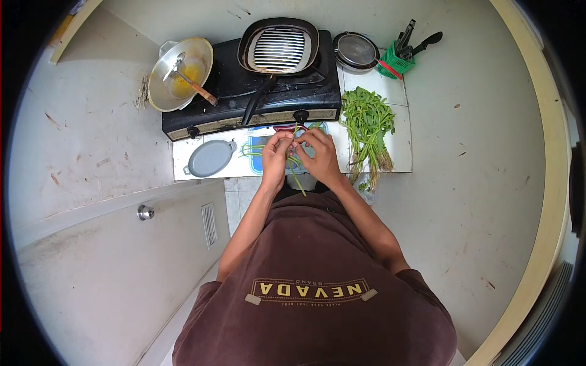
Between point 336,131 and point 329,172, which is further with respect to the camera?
point 336,131

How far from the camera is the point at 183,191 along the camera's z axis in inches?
36.09

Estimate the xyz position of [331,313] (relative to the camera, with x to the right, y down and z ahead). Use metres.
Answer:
(0.041, 0.152, 0.191)

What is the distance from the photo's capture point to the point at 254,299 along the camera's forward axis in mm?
219

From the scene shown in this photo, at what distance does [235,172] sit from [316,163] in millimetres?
1338

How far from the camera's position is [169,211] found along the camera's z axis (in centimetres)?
82.4

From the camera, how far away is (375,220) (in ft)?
1.364

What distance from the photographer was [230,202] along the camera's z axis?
1.605 metres

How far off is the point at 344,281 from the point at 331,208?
24.4 cm

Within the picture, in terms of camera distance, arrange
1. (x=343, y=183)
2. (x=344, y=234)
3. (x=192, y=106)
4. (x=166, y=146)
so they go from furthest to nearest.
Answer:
(x=166, y=146) → (x=192, y=106) → (x=343, y=183) → (x=344, y=234)

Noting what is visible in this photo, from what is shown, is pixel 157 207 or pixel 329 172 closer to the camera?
pixel 329 172

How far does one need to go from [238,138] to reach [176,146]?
1.072 feet

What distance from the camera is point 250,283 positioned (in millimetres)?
253

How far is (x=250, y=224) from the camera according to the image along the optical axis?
41.8 cm

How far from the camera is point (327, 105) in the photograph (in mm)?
588

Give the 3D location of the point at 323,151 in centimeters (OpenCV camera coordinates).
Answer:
(5.6, -8.4, 39.9)

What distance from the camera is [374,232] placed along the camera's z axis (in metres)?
0.401

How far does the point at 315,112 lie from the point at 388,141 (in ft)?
1.127

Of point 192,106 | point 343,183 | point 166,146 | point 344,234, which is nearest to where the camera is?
point 344,234

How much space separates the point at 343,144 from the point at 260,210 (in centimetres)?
45.5

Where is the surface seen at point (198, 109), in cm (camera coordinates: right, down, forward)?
(-36.2, -29.7, 57.4)

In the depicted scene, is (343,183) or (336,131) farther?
(336,131)

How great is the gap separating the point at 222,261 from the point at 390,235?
41.4cm
